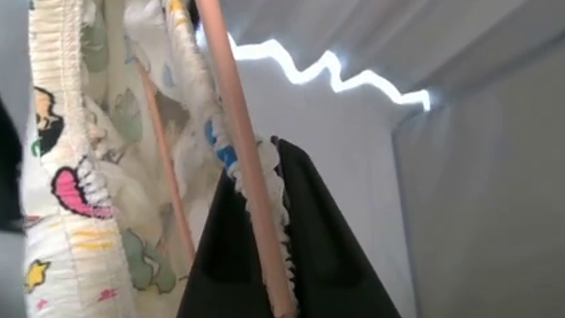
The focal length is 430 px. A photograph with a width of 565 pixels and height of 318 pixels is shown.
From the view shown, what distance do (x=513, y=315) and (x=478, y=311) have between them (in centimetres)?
9.2

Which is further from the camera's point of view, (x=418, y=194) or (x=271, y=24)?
(x=418, y=194)

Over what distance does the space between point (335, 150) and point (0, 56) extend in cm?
104.0

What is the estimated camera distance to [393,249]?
57.11 inches

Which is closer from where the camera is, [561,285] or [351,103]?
[561,285]

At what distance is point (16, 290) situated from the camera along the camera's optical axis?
3.031 ft

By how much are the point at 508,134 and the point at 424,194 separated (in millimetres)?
311

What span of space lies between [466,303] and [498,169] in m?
0.384

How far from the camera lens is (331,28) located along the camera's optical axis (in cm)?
112.6

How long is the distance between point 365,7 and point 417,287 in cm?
86.9

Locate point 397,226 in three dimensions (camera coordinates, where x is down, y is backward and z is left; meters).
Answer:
(0.225, -1.486, -0.376)

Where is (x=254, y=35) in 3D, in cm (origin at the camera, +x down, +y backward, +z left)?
(-32.7, -114.0, 7.8)

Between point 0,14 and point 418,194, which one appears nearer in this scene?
point 0,14

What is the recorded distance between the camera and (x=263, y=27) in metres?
1.115

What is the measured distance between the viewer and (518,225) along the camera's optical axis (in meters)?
1.182

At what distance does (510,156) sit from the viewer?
4.047 ft

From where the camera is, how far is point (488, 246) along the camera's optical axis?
4.052ft

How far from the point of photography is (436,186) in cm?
141.4

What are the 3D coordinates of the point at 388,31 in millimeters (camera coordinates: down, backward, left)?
(-325, -1136, -263)

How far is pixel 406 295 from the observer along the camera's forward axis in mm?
1412

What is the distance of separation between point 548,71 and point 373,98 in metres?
0.459
